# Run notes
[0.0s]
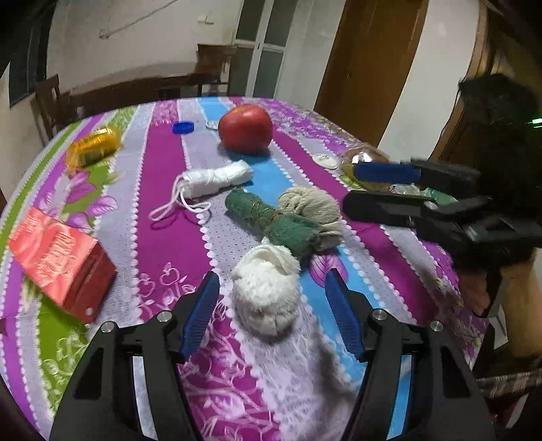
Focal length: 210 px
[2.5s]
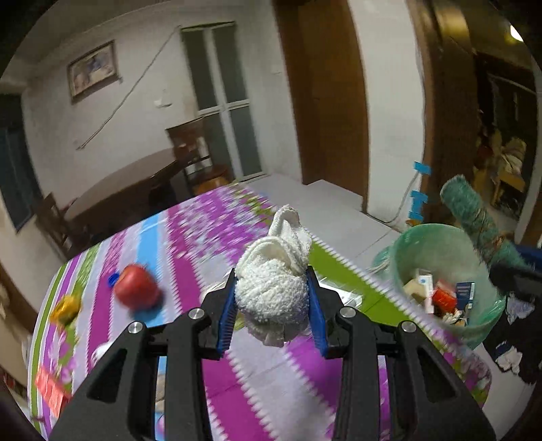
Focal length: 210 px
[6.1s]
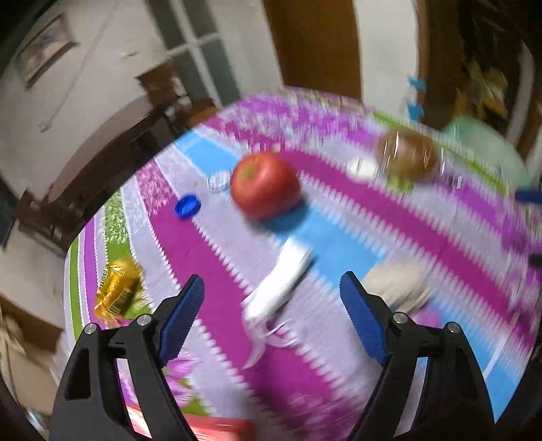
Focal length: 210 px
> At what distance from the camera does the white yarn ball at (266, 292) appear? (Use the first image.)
11.7 centimetres
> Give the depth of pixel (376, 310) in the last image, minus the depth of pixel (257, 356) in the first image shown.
-4.1 centimetres
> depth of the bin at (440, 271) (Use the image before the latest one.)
33.9 centimetres
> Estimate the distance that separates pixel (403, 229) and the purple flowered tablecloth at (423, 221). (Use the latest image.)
3.2 centimetres
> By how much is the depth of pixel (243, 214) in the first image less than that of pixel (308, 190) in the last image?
7.0 centimetres
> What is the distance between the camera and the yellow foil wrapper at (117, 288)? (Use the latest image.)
20.4 centimetres
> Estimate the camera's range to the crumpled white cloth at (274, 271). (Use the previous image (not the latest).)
10.4 centimetres
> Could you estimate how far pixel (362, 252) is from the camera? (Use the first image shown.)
19.9 centimetres
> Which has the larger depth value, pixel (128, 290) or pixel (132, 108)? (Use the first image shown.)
pixel (132, 108)
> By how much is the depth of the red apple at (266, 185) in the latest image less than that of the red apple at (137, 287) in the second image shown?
4.8 centimetres
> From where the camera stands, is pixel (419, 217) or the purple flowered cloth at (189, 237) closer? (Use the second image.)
the purple flowered cloth at (189, 237)
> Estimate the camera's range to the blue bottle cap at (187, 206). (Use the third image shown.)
28.8 centimetres
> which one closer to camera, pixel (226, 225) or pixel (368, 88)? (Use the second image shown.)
pixel (226, 225)
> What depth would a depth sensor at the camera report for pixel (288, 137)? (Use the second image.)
223.3 centimetres
